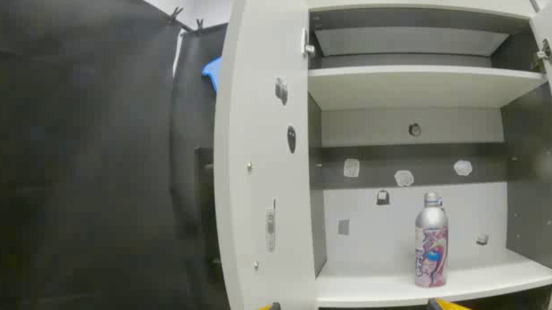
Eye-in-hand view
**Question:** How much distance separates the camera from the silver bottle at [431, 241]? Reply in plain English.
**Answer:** Looking through the camera, the silver bottle at [431, 241] is about 41 cm away.

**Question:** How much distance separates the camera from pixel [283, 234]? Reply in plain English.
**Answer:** Looking through the camera, pixel [283, 234] is about 30 cm away.

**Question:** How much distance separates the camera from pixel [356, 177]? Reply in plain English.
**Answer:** Looking through the camera, pixel [356, 177] is about 65 cm away.

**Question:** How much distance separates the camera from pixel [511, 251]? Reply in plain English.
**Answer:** Looking through the camera, pixel [511, 251] is about 47 cm away.

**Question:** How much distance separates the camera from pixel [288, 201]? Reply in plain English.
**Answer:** Looking through the camera, pixel [288, 201] is about 33 cm away.

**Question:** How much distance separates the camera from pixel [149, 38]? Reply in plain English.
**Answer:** Looking through the camera, pixel [149, 38] is about 90 cm away.

